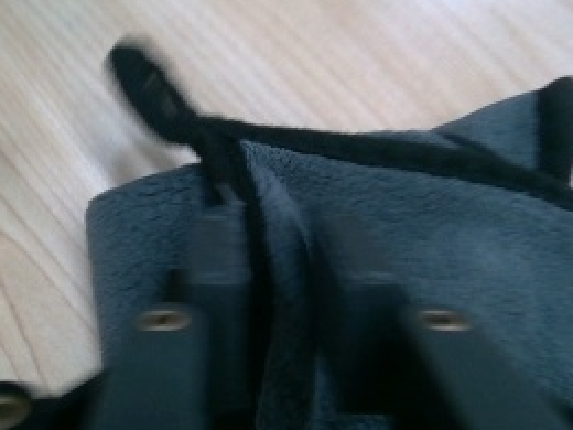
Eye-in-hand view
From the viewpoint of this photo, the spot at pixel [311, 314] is 0.096 m away.
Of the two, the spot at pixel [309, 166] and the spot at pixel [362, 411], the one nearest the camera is the spot at pixel [362, 411].
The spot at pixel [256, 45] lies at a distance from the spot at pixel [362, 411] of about 0.140 m.
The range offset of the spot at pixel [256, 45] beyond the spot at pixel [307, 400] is 0.087 m.
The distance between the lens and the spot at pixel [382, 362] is 0.080 m.
